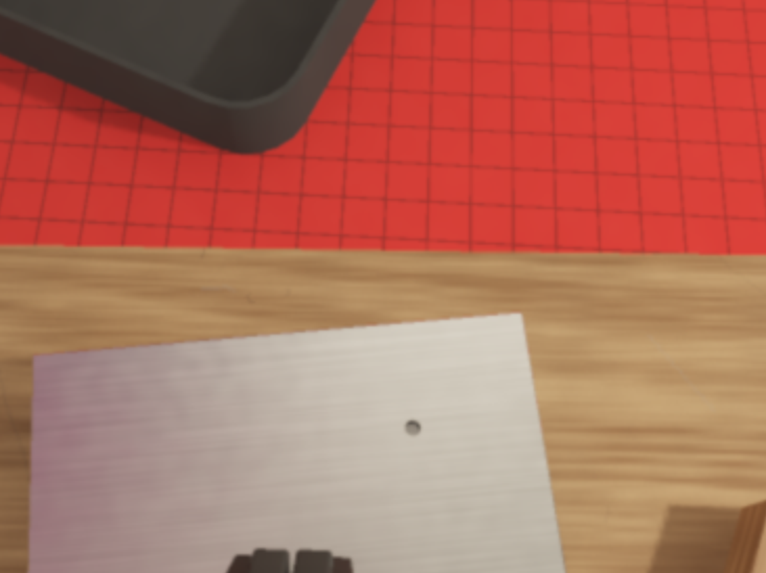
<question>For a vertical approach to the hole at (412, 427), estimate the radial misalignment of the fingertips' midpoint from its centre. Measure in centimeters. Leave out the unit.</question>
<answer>6</answer>
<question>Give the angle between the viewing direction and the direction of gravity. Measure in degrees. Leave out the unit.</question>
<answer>22</answer>
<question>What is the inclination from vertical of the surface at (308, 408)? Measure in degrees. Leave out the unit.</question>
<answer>90</answer>
